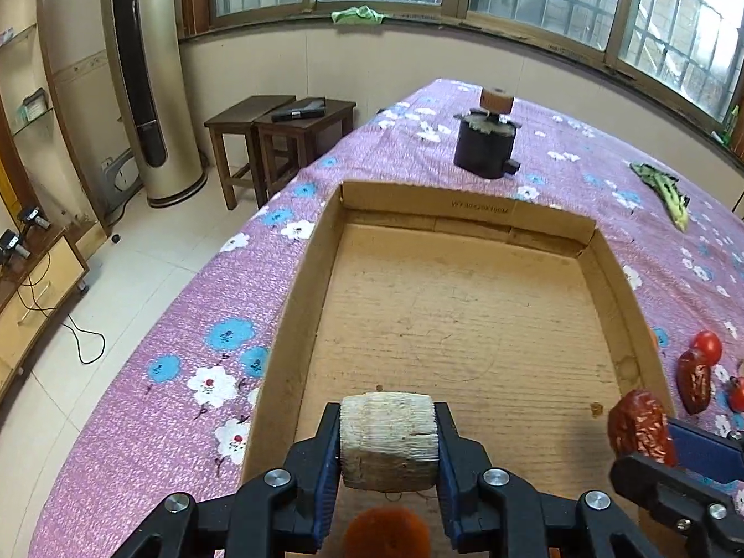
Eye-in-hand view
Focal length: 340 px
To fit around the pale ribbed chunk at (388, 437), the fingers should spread 1.1 inches.
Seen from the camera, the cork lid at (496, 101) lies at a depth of 10.5 inches.
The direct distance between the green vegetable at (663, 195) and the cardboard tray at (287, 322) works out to 21.4 inches.
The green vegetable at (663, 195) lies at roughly 14.1 inches from the camera.
